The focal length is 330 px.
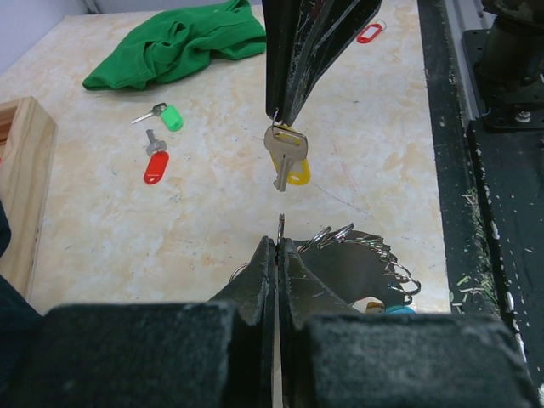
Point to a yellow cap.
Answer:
(298, 178)

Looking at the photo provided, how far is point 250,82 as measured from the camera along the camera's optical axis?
466 millimetres

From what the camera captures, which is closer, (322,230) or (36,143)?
(322,230)

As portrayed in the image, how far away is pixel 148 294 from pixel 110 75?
35.1 centimetres

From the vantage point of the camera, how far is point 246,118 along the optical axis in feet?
1.382

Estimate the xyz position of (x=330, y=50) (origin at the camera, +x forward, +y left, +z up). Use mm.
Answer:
(163, -27, 76)

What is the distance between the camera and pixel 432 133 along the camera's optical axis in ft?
1.265

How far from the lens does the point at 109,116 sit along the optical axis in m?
0.462

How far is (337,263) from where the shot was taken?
288 mm

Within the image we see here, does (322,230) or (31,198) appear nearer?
(322,230)

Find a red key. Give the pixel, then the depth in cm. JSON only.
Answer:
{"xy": [154, 167], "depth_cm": 38.8}

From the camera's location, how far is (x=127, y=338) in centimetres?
3.2

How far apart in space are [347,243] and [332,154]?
11.3 centimetres

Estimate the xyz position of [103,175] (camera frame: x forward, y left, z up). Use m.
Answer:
(0.393, 0.206, 0.035)

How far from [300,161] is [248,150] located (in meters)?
0.206

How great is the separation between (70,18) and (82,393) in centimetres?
88.3

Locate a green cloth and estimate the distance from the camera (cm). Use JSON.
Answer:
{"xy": [178, 42], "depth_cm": 46.1}

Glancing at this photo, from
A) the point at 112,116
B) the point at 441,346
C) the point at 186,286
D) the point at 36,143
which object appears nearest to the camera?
the point at 441,346

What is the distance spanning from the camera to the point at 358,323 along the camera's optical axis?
0.108 ft

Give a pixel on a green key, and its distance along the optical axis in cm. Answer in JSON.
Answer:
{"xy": [167, 115], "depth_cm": 43.4}

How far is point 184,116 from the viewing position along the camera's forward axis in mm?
440
